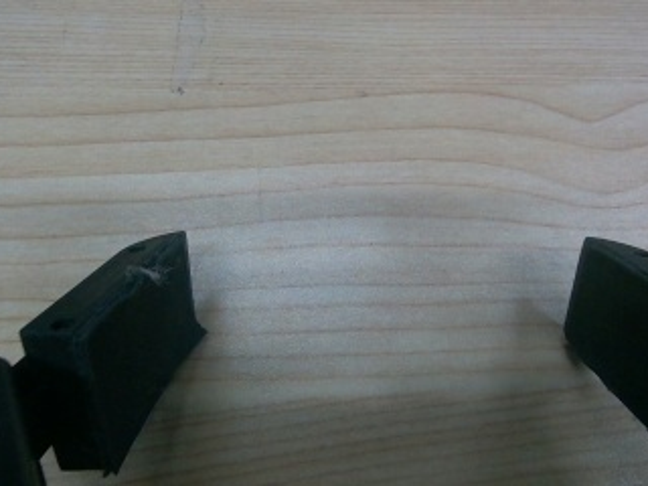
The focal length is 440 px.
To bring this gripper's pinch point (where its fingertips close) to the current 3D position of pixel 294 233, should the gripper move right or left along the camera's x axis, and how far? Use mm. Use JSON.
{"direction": "left", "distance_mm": 21}

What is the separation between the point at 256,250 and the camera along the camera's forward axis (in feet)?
0.362

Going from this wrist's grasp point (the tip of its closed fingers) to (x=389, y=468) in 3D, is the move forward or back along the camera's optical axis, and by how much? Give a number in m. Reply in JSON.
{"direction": "back", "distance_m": 0.025}

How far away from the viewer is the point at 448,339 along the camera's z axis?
3.89 inches

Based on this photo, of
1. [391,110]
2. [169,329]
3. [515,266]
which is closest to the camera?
[169,329]

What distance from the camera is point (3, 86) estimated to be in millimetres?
138

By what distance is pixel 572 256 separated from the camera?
107 mm

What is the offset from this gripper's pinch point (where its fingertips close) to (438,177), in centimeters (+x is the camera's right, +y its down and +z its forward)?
(1.7, -2.5, 0.5)

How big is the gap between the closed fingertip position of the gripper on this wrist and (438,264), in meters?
0.016

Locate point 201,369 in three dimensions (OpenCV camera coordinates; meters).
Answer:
(-0.027, 0.028, 0.098)

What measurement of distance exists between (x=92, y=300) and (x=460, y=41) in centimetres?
13.1

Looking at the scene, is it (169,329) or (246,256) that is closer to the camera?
(169,329)

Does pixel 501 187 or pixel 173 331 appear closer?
pixel 173 331

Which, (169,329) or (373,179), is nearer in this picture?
(169,329)

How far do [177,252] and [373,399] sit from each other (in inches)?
2.01

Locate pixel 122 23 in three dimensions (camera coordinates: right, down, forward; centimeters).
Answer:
(-6.7, -7.4, 14.9)

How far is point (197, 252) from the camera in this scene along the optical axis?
11.1 centimetres

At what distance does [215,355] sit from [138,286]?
0.033 m

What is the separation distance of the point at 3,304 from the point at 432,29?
0.146 meters

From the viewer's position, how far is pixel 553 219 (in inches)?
4.38

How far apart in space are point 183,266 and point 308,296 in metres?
0.031

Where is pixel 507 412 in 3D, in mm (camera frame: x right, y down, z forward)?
(39, 36, 92)

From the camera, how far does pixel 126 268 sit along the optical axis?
76 millimetres

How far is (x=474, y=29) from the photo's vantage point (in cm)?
14.3

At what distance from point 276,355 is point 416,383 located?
0.103ft

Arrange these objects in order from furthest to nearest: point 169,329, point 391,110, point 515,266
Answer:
1. point 391,110
2. point 515,266
3. point 169,329

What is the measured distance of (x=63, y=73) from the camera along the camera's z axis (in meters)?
0.139
